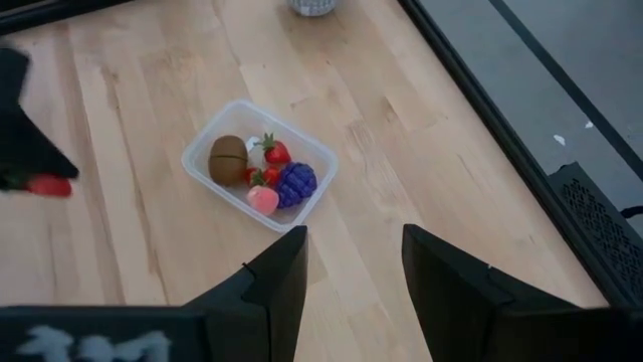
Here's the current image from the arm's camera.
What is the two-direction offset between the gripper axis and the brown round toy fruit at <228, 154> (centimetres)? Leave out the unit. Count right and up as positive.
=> [-12.8, -5.2]
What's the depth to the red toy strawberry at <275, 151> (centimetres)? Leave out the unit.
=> 42.8
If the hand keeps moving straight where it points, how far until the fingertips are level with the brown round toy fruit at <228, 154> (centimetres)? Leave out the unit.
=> 29.3
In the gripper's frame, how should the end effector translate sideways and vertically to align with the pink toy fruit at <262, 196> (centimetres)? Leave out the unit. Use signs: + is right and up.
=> [-8.2, -9.5]
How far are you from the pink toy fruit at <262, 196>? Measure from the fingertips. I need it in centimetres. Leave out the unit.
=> 28.8
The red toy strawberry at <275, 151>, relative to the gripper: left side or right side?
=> left
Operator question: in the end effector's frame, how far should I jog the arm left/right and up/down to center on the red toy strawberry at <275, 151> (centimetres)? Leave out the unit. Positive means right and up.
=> [-7.3, -5.5]
